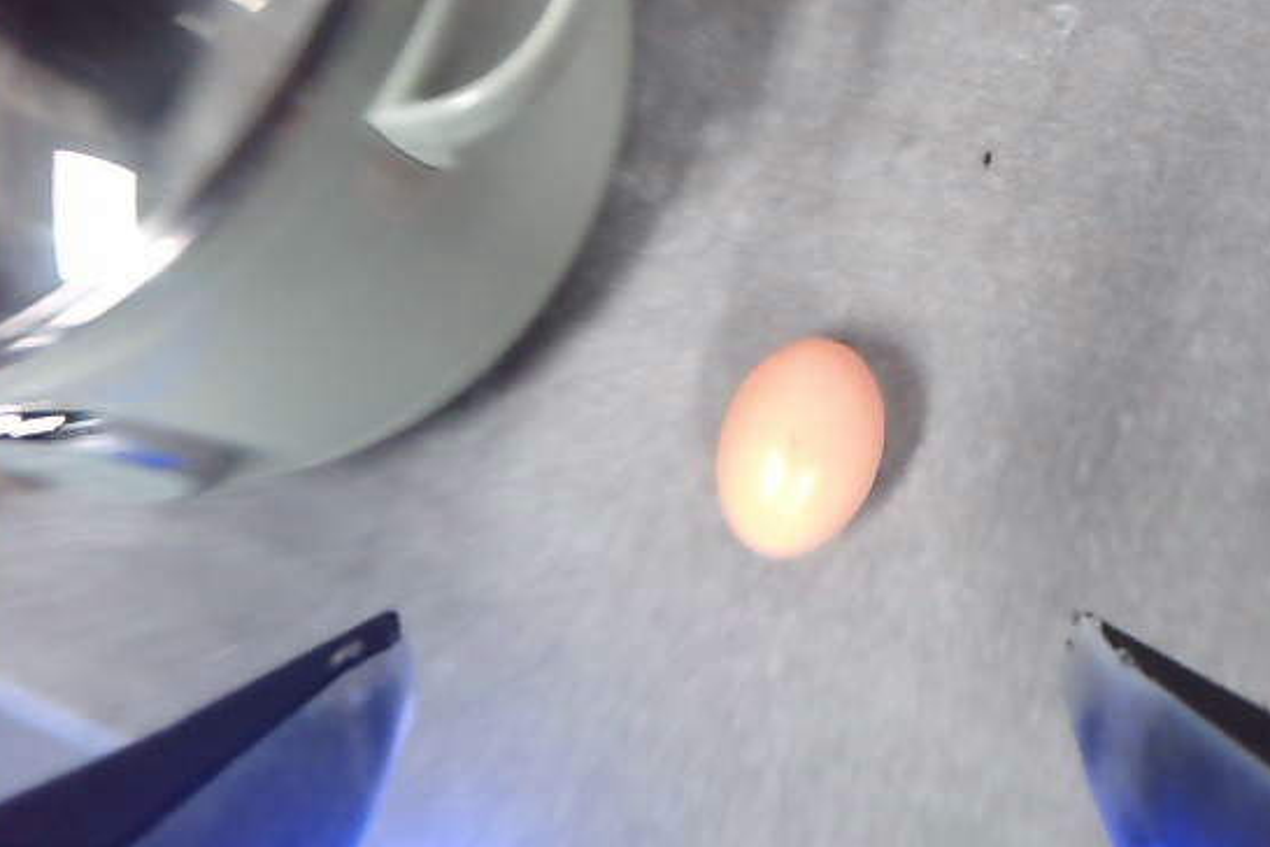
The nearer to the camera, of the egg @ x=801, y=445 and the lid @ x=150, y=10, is the egg.
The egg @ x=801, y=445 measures 4 cm across.
